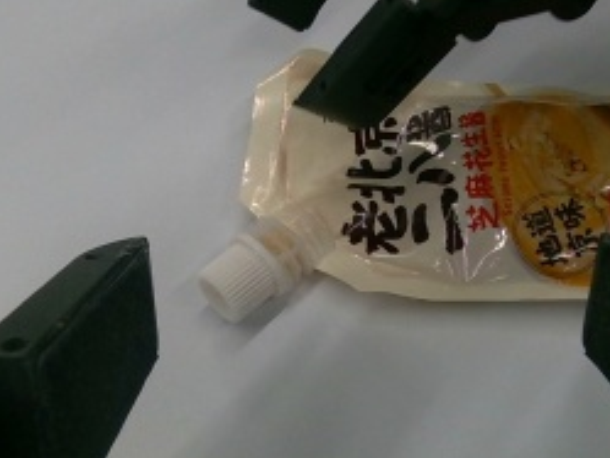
Operator: is the spot at pixel x=493, y=442 behind the spot at pixel x=447, y=187 depth-wise
Yes or no?
Robot: No.
Operator: distance camera the spot at pixel x=236, y=277
Answer in m. Just the number.
Robot: 0.141
Operator: What's the depth to the spot at pixel x=331, y=238 in m? Just the number.
Robot: 0.155
